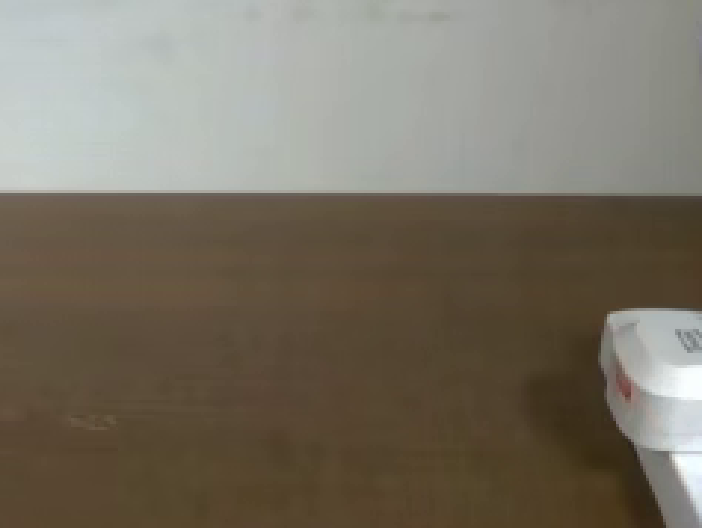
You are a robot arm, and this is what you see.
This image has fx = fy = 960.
distance camera pixel (585, 182)
Reply in plain English. 64.6 cm or so.
Give me the depth of pixel (191, 200). Reply in plain English. Around 62.3 cm.
Estimate the true distance between pixel (143, 482) and pixel (191, 200). Reply in plain English. Looks like 28.2 cm.
